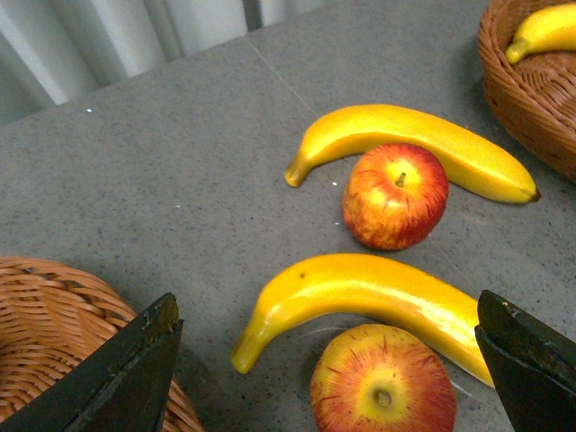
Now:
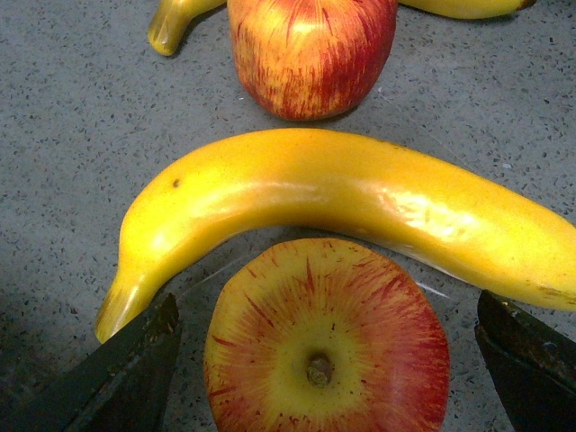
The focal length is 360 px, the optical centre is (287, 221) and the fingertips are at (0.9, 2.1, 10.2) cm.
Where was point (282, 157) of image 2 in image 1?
[368, 274]
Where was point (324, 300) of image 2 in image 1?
[391, 359]
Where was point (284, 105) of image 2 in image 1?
[370, 239]
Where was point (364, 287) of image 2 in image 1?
[414, 357]
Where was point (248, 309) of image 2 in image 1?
[350, 355]
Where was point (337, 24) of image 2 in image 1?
[412, 207]
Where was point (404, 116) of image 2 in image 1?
[444, 256]
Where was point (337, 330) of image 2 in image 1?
[396, 377]
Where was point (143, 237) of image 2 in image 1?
[274, 303]
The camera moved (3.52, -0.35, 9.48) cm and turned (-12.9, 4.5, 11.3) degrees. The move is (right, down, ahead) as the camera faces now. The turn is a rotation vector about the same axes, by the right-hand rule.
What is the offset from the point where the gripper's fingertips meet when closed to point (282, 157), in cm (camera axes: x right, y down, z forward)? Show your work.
Same point in image 1: (368, 274)
Lens distortion: small
With the camera's turn undone = (368, 274) rotated by (12.9, -4.5, -11.3) degrees = (339, 179)
Shift in x = 339 − 282 = 57 px
Pixels from centre = 339 − 287 = 52 px
Depth = (focal length × move right − pixels from centre × move ahead) / shift = (360 × 3.52 − 52 × 9.48) / 57 = (1267.2 − 492.96) / 57 = 774.24 / 57 = 13.6 cm
Right of the camera = (x − centre x) × depth / focal length = (282 − 287) × 13.6 / 360 = -0.2 cm
Down from the camera = (y − centre y) × depth / focal length = (157 − 221) × 13.6 / 360 = -2.4 cm
From the fingertips = (right, down, depth) − fingertips = (-0.2, -2.4, 13.6) − (0.9, 2.1, 10.2) = (-1.1, -4.5, 3.4) cm
Between the fingers? no
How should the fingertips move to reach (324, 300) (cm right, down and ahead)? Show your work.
Same point in image 1: (391, 359)
Lens distortion: small
With the camera's turn undone = (391, 359) rotated by (12.9, -4.5, -11.3) degrees = (372, 252)
Shift in x = 372 − 324 = 48 px
Pixels from centre = 372 − 287 = 85 px
Depth = (focal length × move right − pixels from centre × move ahead) / shift = (360 × 3.52 − 85 × 9.48) / 48 = (1267.2 − 805.8) / 48 = 461.4 / 48 = 9.6 cm
Right of the camera = (x − centre x) × depth / focal length = (324 − 287) × 9.6 / 360 = 1.0 cm
Down from the camera = (y − centre y) × depth / focal length = (300 − 221) × 9.6 / 360 = 2.1 cm
From the fingertips = (right, down, depth) − fingertips = (1.0, 2.1, 9.6) − (0.9, 2.1, 10.2) = (0.1, 0.0, -0.6) cm
Between the fingers? yes
